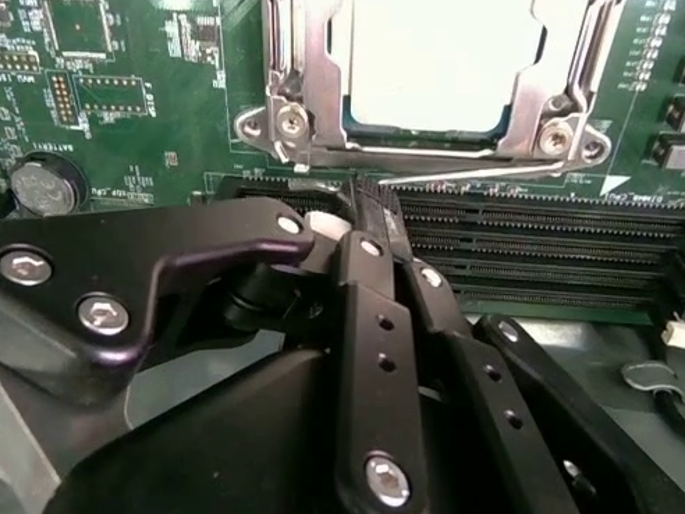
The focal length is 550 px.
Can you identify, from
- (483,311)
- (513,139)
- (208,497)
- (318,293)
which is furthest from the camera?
(483,311)

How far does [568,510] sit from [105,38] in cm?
14.7

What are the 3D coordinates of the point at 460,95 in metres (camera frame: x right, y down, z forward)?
(0.029, -0.040, 0.137)

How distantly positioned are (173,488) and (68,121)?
0.13m

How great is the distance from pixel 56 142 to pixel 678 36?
17.1cm

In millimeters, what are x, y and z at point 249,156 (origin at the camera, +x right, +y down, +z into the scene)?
(-27, -29, 160)

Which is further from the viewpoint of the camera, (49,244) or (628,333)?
(628,333)

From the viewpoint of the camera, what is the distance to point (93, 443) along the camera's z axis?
0.07 m

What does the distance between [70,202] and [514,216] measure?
13.5 centimetres

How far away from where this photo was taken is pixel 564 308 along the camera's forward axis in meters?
0.18

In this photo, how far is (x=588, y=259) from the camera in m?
0.17

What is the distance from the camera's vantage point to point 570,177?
157 mm

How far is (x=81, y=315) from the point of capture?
70 mm

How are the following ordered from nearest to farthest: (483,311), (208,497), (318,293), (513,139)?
1. (208,497)
2. (318,293)
3. (513,139)
4. (483,311)

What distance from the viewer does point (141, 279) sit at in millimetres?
80

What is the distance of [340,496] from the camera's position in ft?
0.20

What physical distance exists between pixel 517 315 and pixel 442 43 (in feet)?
0.32

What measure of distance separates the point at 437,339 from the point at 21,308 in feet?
0.22

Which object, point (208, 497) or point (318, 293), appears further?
point (318, 293)

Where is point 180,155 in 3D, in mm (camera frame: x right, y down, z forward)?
(-48, -30, 161)

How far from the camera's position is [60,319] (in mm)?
68

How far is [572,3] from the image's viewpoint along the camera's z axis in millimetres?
125

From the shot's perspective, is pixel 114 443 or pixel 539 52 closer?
pixel 114 443
